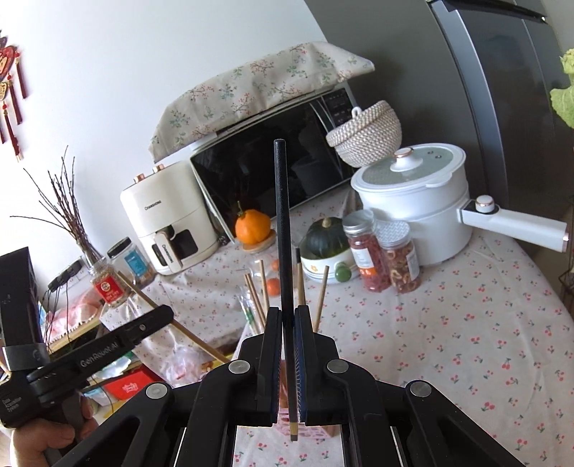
The z-distance from the camera to the spot at pixel [102, 102] is 720 millimeters.
Between the spot at pixel [266, 73] and the spot at pixel [228, 232], the nearer to the camera turns out to be the spot at pixel [266, 73].
The spot at pixel [330, 40] has a depth from the camera of 813 millimeters.
